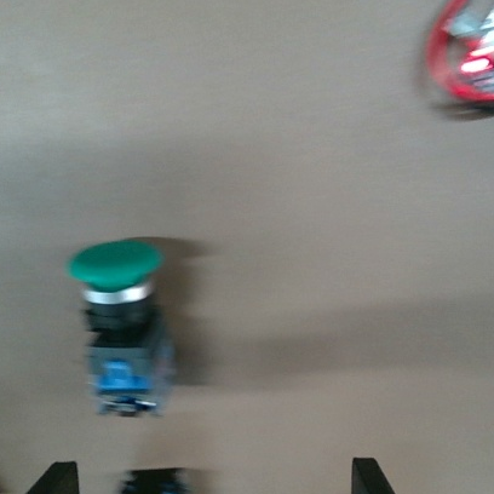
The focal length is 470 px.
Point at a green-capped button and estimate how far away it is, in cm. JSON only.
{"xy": [113, 266], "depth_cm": 19.9}
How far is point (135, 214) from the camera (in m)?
0.219
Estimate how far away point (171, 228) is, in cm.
22.0
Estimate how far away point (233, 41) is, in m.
0.189
